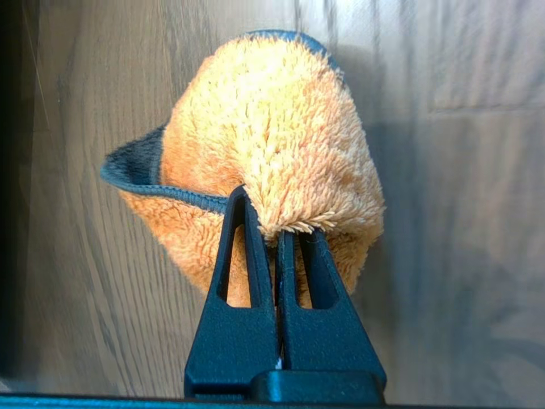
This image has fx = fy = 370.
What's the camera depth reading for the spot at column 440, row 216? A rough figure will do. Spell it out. Fifteen centimetres
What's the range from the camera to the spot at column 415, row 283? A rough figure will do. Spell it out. Sixteen centimetres
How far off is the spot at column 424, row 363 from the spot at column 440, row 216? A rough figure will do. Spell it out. Seven centimetres
